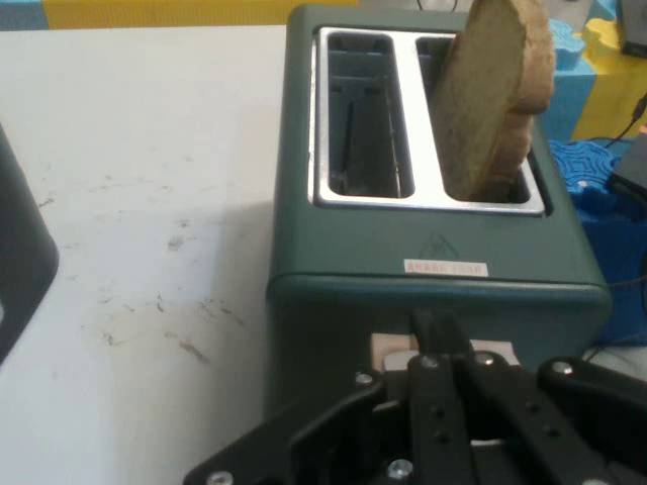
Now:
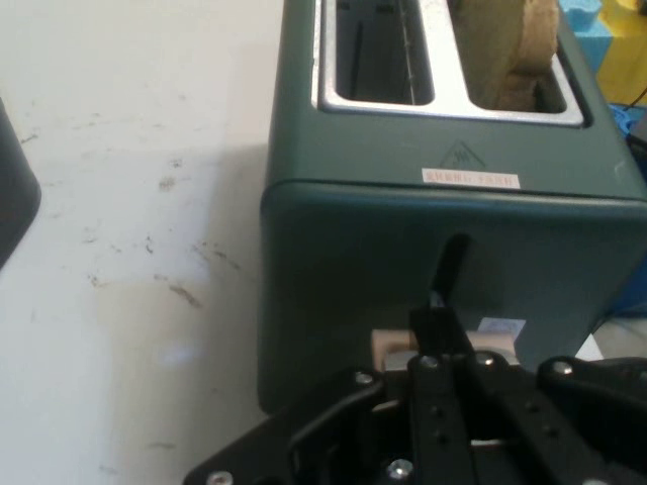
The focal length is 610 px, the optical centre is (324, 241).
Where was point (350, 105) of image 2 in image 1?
[342, 200]
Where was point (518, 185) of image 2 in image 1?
[486, 273]
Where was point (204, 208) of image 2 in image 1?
[210, 266]
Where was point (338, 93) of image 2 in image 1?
[331, 188]
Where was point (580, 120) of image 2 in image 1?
[542, 209]
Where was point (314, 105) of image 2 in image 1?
[310, 200]
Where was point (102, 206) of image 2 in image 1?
[116, 267]
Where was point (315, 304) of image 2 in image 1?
[314, 373]
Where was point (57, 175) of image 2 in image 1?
[73, 237]
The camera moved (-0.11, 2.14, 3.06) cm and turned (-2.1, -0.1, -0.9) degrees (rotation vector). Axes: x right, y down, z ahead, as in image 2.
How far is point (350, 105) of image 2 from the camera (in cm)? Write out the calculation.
In image 1: (342, 200)
Lens distortion: small
Corrected for the turn = (342, 200) rotated by (2.1, 0.1, 0.9) degrees = (344, 178)
Parallax in y = 178 - 105 = 73 px
Pixels from centre = 178 - 241 = -63 px
Depth = (focal length · move down - pixels from centre · move ahead) / parallax = (610 · 2.14 - (-63) · 3.06) / 73 = (1305.4 - (-192.78)) / 73 = 1498.18 / 73 = 20.5 cm
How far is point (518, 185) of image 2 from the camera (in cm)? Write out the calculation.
In image 1: (486, 273)
Lens distortion: small
Corrected for the turn = (486, 273) rotated by (2.1, 0.1, 0.9) degrees = (487, 253)
Parallax in y = 253 - 185 = 68 px
Pixels from centre = 253 - 241 = 12 px
Depth = (focal length · move down - pixels from centre · move ahead) / parallax = (610 · 2.14 - 12 · 3.06) / 68 = (1305.4 - 36.72) / 68 = 1268.68 / 68 = 18.7 cm
